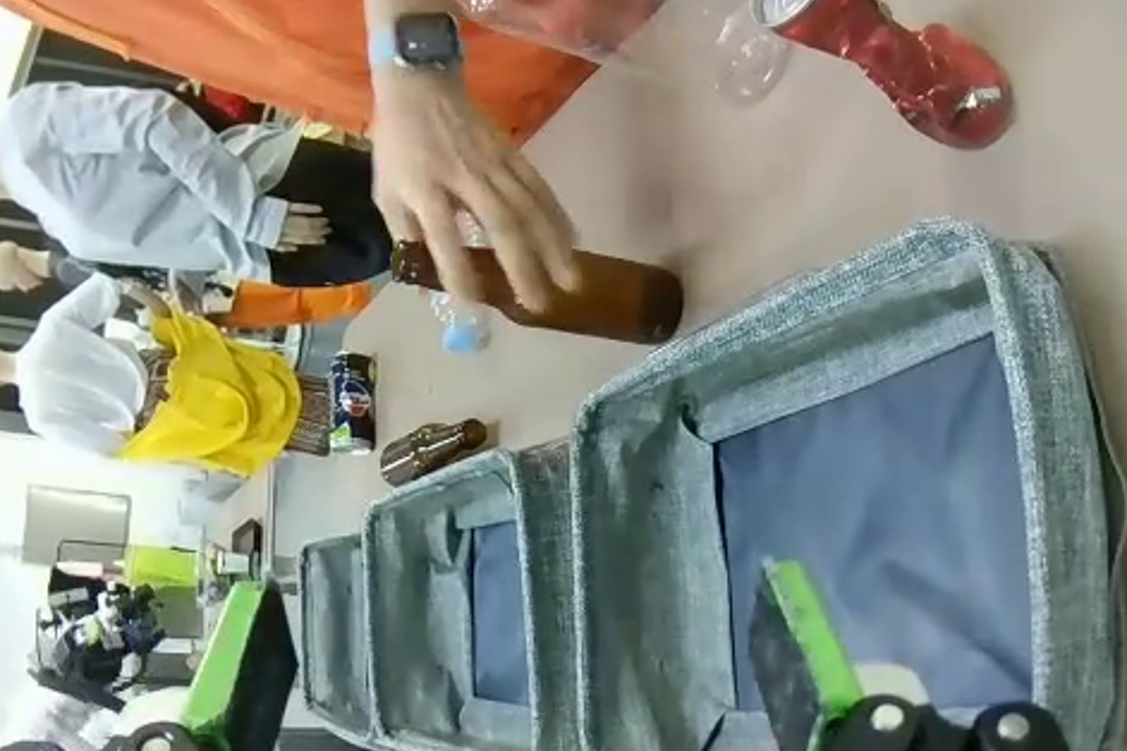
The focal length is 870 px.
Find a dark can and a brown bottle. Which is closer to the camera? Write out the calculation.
Dark can: pixel (355, 371), depth ≈ 115.7 cm
Brown bottle: pixel (625, 300), depth ≈ 54.5 cm
Compare the depths: 54.5 < 115.7
Closer to the camera: brown bottle
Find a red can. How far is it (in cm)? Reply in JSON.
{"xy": [951, 89], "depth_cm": 33.4}
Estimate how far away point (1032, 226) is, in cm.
32.9
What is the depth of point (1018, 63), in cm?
33.6
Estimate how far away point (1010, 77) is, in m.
0.340
